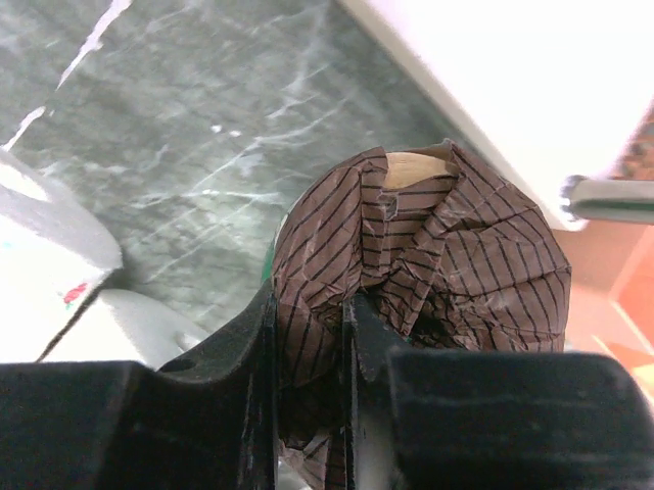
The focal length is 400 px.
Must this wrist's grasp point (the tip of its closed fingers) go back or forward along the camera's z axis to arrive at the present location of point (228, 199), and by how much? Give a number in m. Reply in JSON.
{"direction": "forward", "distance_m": 0.081}

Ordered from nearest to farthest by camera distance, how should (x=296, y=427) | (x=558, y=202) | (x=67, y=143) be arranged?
(x=296, y=427), (x=67, y=143), (x=558, y=202)

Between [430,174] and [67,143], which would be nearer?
[430,174]

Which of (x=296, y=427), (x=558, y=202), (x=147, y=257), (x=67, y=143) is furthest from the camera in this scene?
(x=558, y=202)

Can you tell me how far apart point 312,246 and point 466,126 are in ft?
0.497

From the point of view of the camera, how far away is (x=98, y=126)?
199 millimetres

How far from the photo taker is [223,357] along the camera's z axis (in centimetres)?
7.6

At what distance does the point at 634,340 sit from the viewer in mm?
284

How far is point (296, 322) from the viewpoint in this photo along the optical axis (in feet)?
0.332

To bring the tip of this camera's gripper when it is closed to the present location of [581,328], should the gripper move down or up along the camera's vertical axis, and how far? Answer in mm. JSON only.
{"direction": "down", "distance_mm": 55}

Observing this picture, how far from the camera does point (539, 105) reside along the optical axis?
235 millimetres

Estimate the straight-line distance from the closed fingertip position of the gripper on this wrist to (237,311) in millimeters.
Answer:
111

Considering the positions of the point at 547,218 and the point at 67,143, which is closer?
the point at 67,143

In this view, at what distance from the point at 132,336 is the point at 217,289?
0.281ft

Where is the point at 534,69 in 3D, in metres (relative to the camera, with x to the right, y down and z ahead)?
(0.115, -0.099, 0.229)

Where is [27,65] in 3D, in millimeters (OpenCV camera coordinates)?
(-142, -82, 184)

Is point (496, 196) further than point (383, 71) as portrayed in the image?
No

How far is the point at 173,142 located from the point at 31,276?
116 millimetres

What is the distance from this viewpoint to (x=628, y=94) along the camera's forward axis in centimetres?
26.5

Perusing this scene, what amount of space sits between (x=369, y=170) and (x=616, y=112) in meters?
0.232

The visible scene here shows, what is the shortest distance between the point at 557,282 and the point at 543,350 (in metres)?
0.023

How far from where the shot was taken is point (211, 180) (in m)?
0.225

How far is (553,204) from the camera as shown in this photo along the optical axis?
0.255 m

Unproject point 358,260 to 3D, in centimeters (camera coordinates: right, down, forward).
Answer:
(0.7, 0.6, 12.4)

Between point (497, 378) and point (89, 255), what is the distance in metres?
0.139

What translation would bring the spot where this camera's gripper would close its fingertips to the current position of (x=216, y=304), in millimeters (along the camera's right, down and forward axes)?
(-67, 20, 87)

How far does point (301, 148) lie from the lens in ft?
0.802
